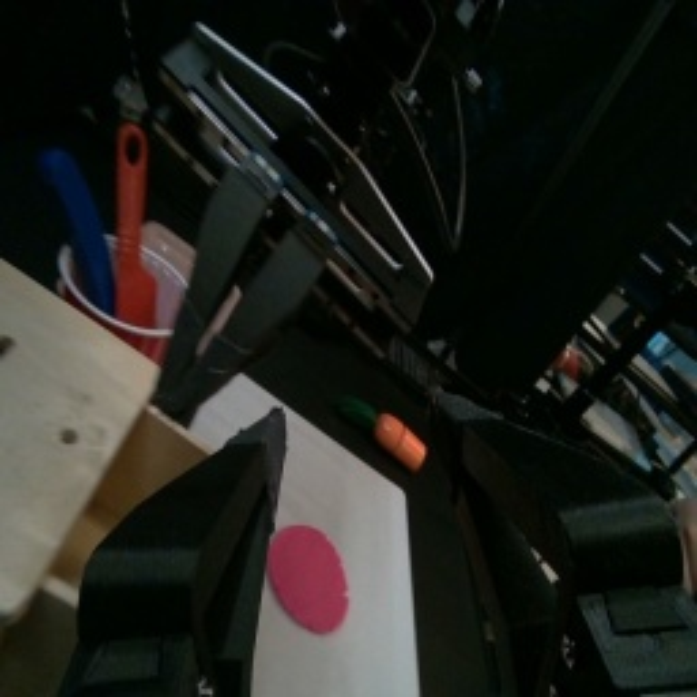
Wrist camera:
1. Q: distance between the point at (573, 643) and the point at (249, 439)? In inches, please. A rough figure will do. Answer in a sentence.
A string stretched from the point at (573, 643) to the point at (249, 439) would measure 3 in.
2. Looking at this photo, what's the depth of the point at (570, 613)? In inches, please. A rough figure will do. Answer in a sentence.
Measured from the camera, the point at (570, 613) is 3 in away.
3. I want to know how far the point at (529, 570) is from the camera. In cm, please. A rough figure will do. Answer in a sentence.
From the viewpoint of this photo, the point at (529, 570) is 11 cm away.
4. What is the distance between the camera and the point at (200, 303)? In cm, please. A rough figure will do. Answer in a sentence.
The distance between the lens and the point at (200, 303) is 19 cm.
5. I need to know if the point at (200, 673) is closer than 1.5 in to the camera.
nope
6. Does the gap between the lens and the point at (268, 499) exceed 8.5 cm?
yep
